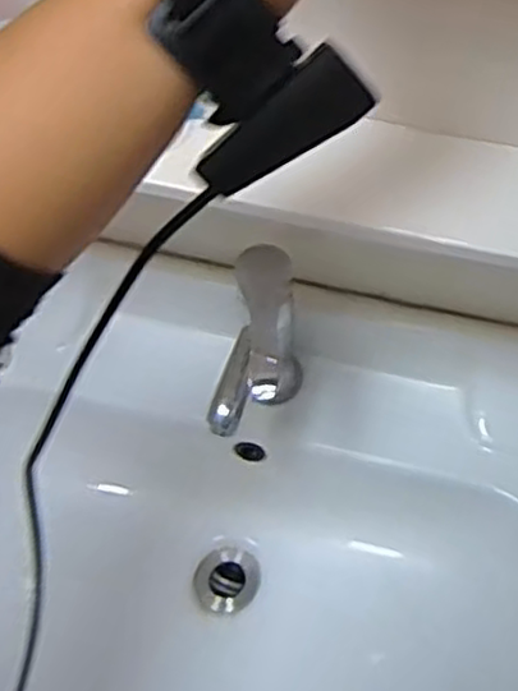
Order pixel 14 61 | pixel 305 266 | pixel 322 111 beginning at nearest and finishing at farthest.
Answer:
pixel 14 61 → pixel 322 111 → pixel 305 266

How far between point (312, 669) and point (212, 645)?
100 mm

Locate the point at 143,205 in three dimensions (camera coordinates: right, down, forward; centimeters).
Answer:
(-9.7, -12.3, 71.6)

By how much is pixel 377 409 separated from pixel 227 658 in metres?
0.268

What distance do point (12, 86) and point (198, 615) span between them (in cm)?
68.1

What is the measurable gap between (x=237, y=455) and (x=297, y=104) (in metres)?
0.557

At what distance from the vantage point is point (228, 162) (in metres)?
0.298

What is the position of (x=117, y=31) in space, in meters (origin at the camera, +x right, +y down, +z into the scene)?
(-0.043, -0.096, 0.247)

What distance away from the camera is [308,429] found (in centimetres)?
79.7

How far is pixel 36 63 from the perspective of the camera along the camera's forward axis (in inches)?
9.83

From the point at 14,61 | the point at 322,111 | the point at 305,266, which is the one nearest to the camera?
the point at 14,61

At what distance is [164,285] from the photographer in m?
0.761

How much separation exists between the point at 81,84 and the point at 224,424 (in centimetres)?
44.8

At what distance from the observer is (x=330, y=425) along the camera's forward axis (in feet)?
2.620

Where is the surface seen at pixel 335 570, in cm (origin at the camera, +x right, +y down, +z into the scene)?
(7.7, 21.0, 82.4)

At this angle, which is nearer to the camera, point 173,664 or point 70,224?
point 70,224

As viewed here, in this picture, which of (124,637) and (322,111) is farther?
(124,637)

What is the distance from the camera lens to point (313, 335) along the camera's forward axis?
800 mm

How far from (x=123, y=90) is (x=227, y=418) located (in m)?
0.441

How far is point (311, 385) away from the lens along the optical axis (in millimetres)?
801

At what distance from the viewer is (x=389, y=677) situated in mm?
763

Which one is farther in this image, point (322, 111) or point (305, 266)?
point (305, 266)

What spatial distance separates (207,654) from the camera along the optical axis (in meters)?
0.835
